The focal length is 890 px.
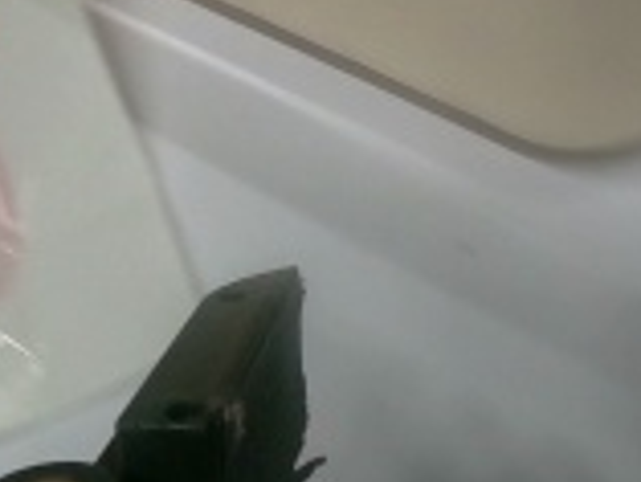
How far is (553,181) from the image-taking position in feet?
0.51

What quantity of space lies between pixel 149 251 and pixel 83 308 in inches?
0.59

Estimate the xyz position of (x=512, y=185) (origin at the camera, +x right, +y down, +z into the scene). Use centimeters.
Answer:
(3.5, -1.0, 15.8)

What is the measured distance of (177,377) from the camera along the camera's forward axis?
78mm

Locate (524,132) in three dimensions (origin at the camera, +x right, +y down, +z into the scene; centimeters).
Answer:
(3.6, -1.9, 15.4)

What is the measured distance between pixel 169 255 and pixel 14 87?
5.0 cm

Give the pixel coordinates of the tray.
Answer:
(475, 6)

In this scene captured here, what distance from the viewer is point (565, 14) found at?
0.12 metres

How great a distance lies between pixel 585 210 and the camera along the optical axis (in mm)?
152

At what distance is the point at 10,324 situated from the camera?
0.15 m

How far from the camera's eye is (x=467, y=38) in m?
0.14

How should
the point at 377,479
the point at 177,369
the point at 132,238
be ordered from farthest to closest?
the point at 132,238
the point at 377,479
the point at 177,369

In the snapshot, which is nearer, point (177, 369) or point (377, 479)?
point (177, 369)

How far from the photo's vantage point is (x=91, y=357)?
149mm

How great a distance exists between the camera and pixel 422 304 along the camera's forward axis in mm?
148

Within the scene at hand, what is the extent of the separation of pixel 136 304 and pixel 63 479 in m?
0.09

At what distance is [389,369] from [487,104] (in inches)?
1.92
